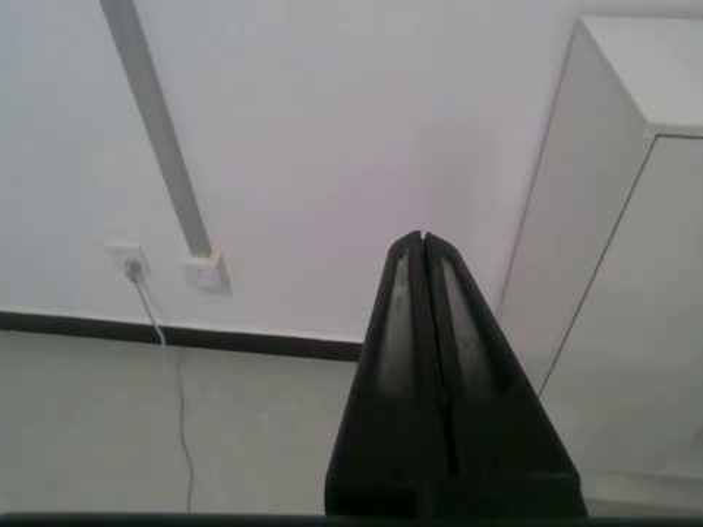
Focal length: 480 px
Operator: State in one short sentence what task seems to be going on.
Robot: No clear task is visible, as the gripper is closed and holding nothing.
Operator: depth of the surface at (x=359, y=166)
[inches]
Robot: Relative to the camera, the surface at (x=359, y=166) sits at a depth of 26.4 in.
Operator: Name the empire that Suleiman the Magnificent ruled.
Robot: The Ottoman Empire
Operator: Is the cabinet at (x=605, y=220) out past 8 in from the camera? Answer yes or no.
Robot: yes
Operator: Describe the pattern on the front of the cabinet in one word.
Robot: Plain
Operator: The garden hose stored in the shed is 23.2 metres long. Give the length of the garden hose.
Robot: 23.2 metres
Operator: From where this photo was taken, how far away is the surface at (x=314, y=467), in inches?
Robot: From the viewpoint of this photo, the surface at (x=314, y=467) is 33.6 in away.
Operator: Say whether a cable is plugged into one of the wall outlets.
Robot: Yes, one is plugged in.
